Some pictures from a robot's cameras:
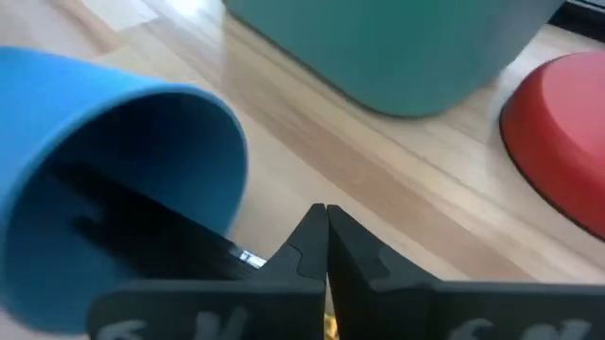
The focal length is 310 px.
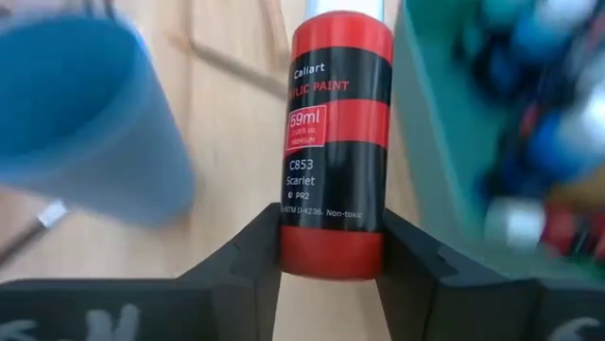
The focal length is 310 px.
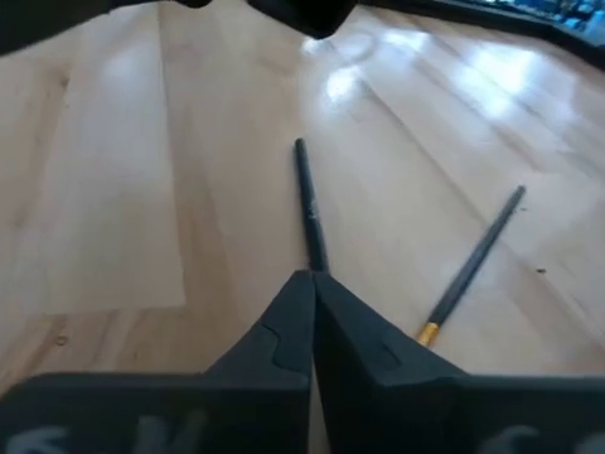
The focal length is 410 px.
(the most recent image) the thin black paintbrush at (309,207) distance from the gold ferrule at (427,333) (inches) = 2.5
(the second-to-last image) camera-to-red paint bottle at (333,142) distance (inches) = 3.4
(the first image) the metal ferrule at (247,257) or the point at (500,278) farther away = point at (500,278)
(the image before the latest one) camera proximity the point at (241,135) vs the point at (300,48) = point at (300,48)
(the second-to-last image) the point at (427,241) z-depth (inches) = 3.0
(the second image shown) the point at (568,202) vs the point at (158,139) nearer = point at (158,139)
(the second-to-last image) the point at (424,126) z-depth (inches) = 7.4
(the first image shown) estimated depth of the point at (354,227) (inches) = 3.3
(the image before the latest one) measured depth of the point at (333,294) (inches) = 8.0
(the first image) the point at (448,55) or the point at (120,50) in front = point at (448,55)
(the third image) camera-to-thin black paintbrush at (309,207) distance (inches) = 6.4
